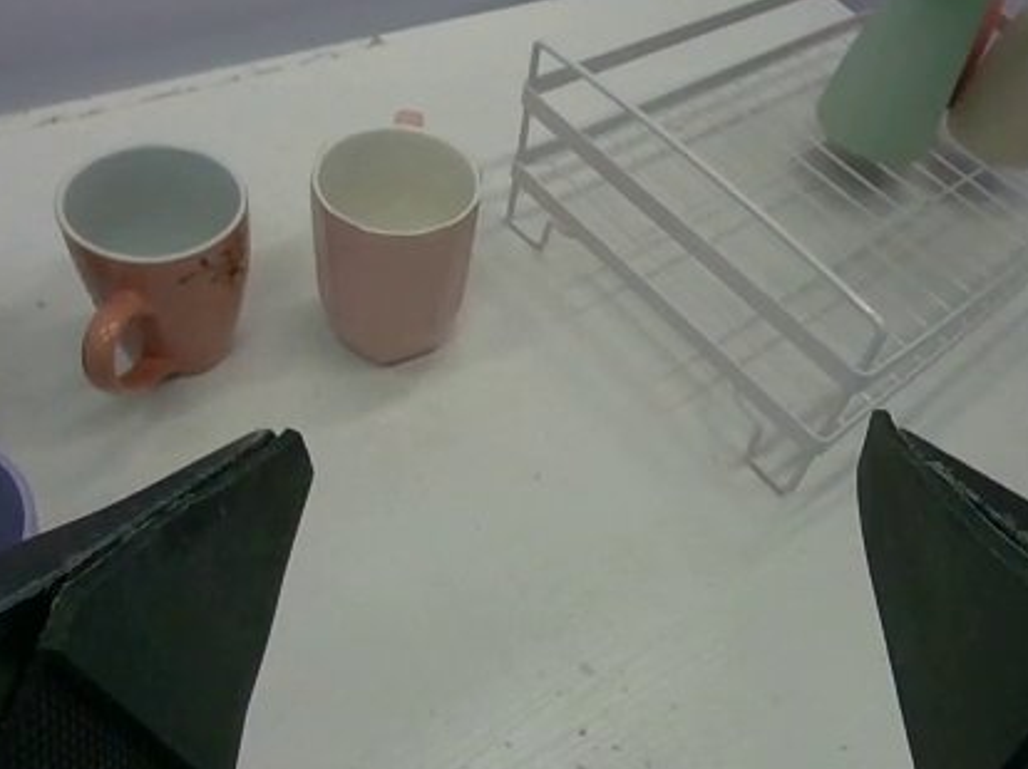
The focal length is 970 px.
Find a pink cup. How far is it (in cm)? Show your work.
Location: (396, 197)
Edge pixels: (394, 115), (394, 363)
Size in the image = 363 − 115 = 248 px
Actual size ≈ 13.1 cm
Depth = focal length × actual size ÷ size in the image = 970 × 13.1 ÷ 248 = 51.2 cm
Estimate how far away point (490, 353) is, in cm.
55.7
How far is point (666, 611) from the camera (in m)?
0.475
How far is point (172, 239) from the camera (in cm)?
48.5
